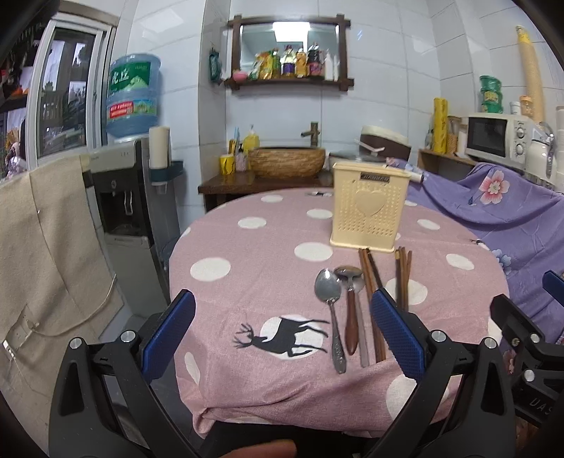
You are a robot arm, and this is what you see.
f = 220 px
additional distance pixel (441, 292) beyond pixel (283, 410) (inches) ... 4.9
estimated depth of pixel (345, 288) (inches) ... 11.8
farther from camera (pixel (383, 91) vs pixel (164, 250)) ... pixel (383, 91)
pixel (271, 285) depth (inches) ... 12.3
pixel (371, 317) distance to camera (inches) ... 9.6
